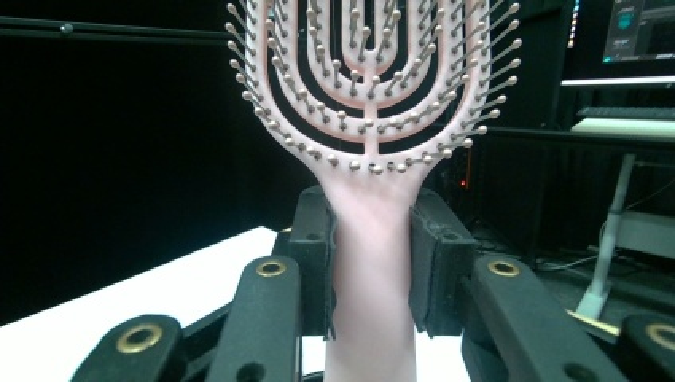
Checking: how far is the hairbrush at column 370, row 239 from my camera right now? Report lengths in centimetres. 9.1 centimetres
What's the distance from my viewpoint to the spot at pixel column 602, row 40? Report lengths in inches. 46.0 inches
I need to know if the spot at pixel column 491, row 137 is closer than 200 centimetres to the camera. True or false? true
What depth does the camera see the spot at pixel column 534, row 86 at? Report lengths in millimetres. 1319 millimetres
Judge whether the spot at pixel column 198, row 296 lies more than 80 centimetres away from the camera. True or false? false
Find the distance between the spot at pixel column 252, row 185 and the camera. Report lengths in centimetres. 122.3 centimetres
